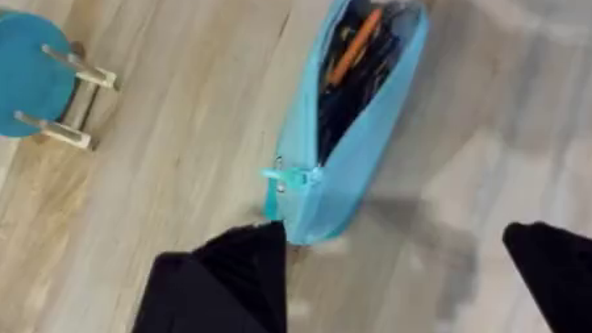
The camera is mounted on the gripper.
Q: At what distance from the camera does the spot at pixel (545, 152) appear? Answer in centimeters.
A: 45.2 centimeters
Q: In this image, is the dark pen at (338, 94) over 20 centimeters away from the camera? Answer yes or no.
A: yes
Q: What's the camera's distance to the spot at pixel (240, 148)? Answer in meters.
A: 0.480 meters
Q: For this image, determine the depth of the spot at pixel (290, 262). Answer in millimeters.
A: 456 millimeters
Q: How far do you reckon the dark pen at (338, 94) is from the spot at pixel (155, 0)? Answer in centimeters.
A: 23.0 centimeters
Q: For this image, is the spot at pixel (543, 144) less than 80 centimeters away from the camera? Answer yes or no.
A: yes
